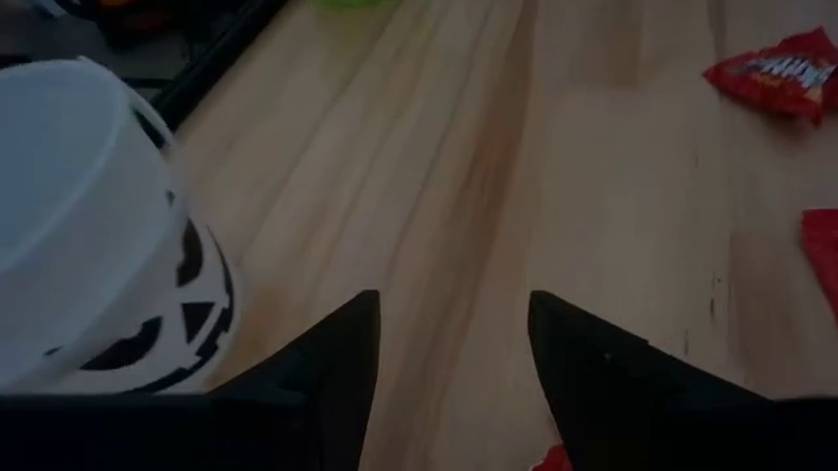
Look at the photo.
To place the white bucket seen at (92,200) at the red candy packet seen at (781,76), the robot would have to move it horizontally to the right in the image.
the on-screen vertical direction for getting the white bucket seen at (92,200) to the red candy packet seen at (781,76) is up
Along the camera's depth axis, the white bucket seen at (92,200) relative to the red candy packet seen at (781,76) is closer.
